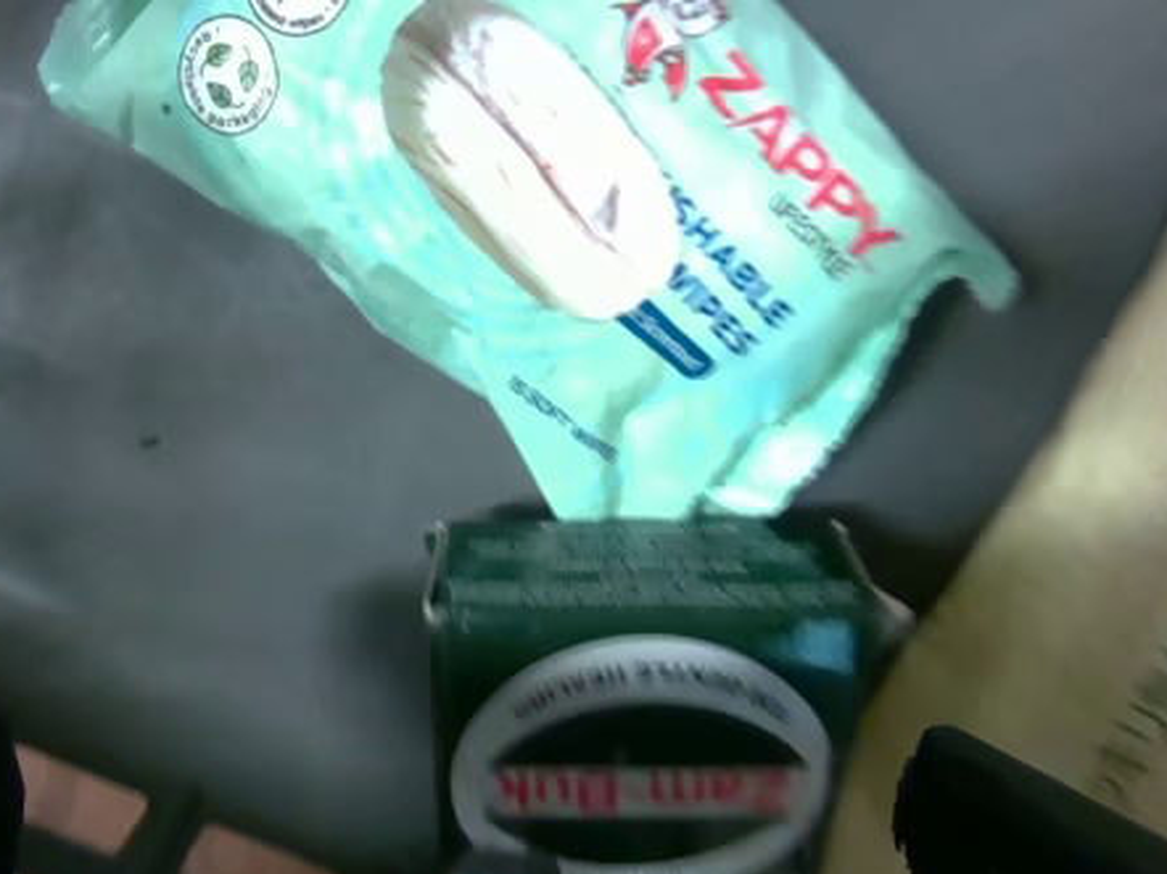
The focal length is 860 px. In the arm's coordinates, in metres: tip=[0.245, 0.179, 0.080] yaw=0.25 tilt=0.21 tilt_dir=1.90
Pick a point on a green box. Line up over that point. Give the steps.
Green box: pixel (645, 714)
Spot straight below the gripper: (476, 686)
Error right in the picture ≈ 0.023 m
Error up in the picture ≈ -0.005 m
Picture right, in the arm's axes = (cos(yaw), sin(yaw)) = (cos(0.25), sin(0.25)) = (0.969, 0.247)
Picture up, in the arm's axes = (-sin(yaw), cos(yaw)) = (-0.247, 0.969)
Move = error right × picture right + error up × picture up = 0.023 × (0.969, 0.247) + (-0.005) × (-0.247, 0.969) = (0.024, 0.001) m
Target = tip + move = (0.245, 0.179) + (0.024, 0.001) = (0.269, 0.180) m
Distance to move = √(0.024² + 0.001²) = 0.024 m
Already lined up (within 0.02 m)? 0.024 ≥ 0.02, so no
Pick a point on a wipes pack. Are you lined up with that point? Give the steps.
Wipes pack: pixel (526, 183)
Spot straight below the gripper: (476, 686)
Error right in the picture ≈ 0.005 m
Error up in the picture ≈ 0.066 m
Picture right, in the arm's axes = (cos(yaw), sin(yaw)) = (cos(0.25), sin(0.25)) = (0.969, 0.247)
Picture up, in the arm's axes = (-sin(yaw), cos(yaw)) = (-0.247, 0.969)
Move = error right × picture right + error up × picture up = 0.005 × (0.969, 0.247) + 0.066 × (-0.247, 0.969) = (-0.011, 0.065) m
Target = tip + move = (0.245, 0.179) + (-0.011, 0.065) = (0.234, 0.244) m
Distance to move = √((-0.011)² + 0.065²) = 0.066 m
Lined up (within 0.02 m)? 0.066 ≥ 0.02, so no
